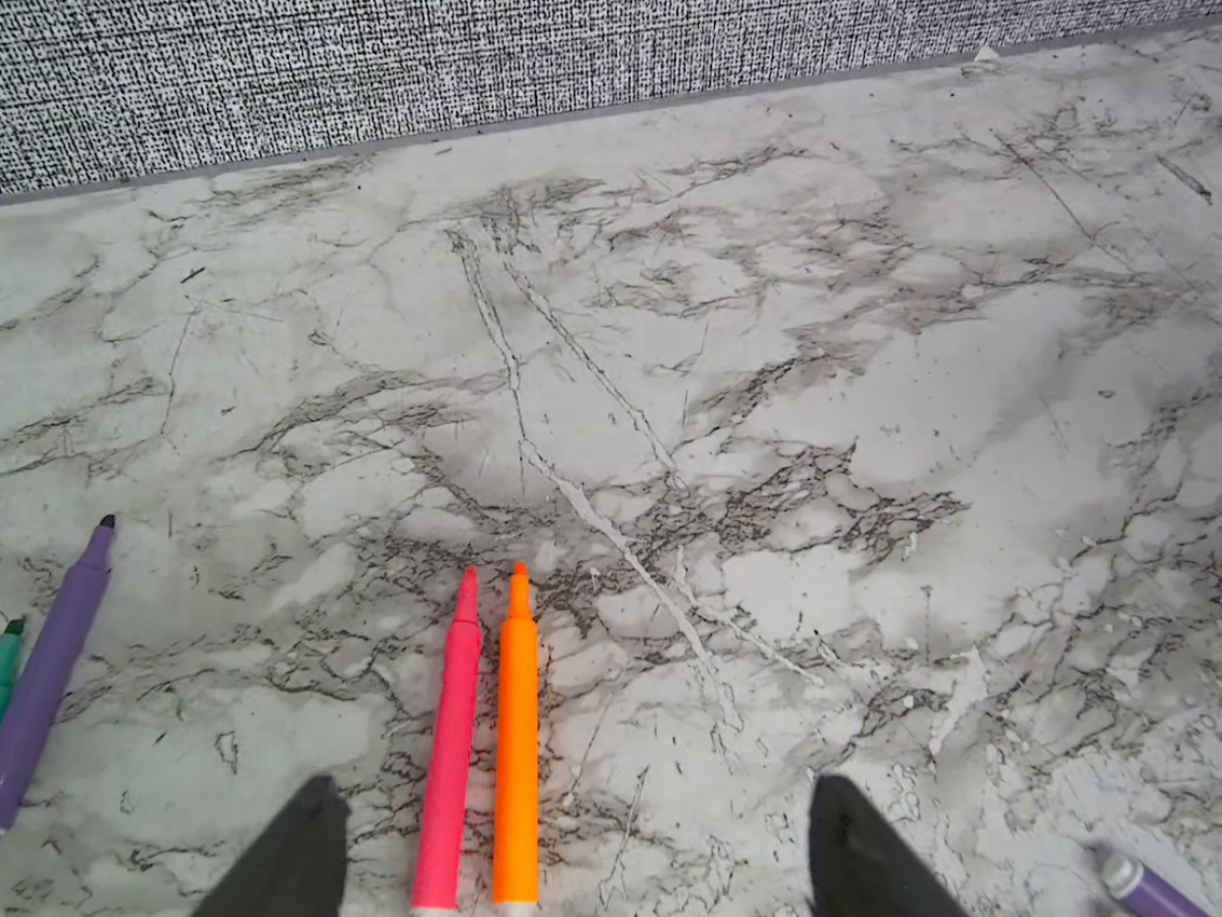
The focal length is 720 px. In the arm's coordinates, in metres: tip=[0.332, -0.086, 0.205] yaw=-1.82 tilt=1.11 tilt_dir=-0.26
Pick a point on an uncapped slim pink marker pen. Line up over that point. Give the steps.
Uncapped slim pink marker pen: pixel (452, 748)
Where the gripper would land: (563, 911)
Offset right in the image ≈ -0.042 m
Offset up in the image ≈ 0.047 m
Image right, in the arm's axes = (cos(yaw), sin(yaw)) = (cos(-1.82), sin(-1.82)) = (-0.247, -0.969)
Image up, in the arm's axes = (-sin(yaw), cos(yaw)) = (0.969, -0.247)
Move = offset right × image right + offset up × image up = -0.042 × (-0.247, -0.969) + 0.047 × (0.969, -0.247) = (0.056, 0.029) m
Target = tip + move = (0.332, -0.086) + (0.056, 0.029) = (0.388, -0.057) m
Distance to move = √(0.056² + 0.029²) = 0.063 m
Lined up to begin with (within 0.02 m)? 0.063 ≥ 0.02, so no
